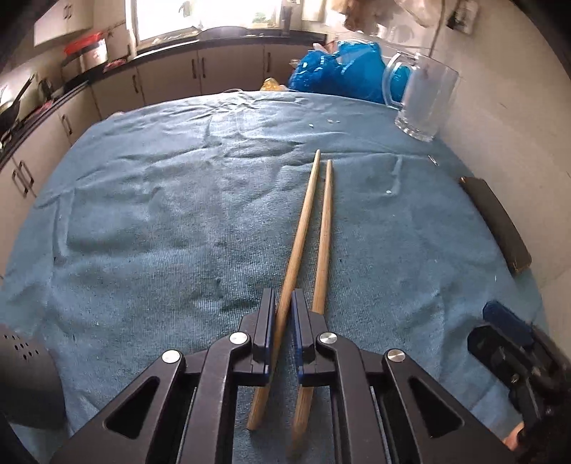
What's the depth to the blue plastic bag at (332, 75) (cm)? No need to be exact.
~48 cm.
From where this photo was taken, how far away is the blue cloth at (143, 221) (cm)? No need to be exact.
~15 cm.
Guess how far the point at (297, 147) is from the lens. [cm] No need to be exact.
~22 cm.
